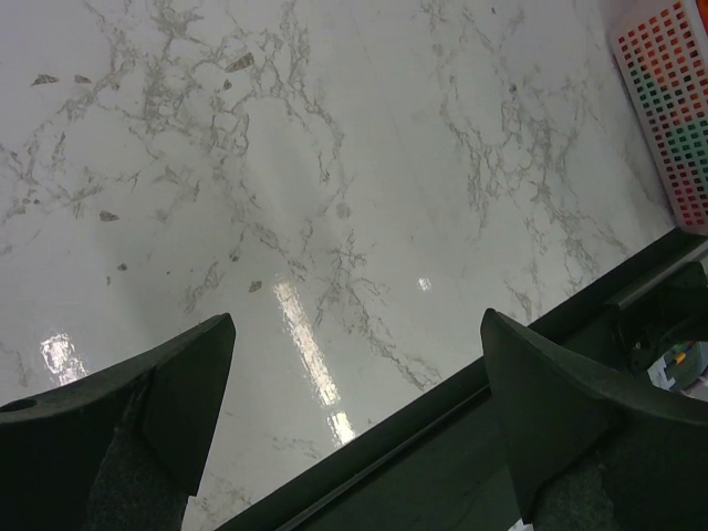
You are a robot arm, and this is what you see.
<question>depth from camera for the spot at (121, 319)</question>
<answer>roughly 27.3 cm</answer>
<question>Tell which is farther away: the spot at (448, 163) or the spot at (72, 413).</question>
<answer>the spot at (448, 163)</answer>
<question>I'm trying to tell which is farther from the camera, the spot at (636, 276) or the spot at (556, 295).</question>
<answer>the spot at (636, 276)</answer>
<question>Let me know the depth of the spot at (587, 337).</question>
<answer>roughly 46.2 cm</answer>
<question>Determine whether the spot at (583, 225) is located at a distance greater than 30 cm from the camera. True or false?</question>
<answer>true</answer>
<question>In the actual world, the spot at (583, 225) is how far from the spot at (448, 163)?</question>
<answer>roughly 19.1 cm</answer>
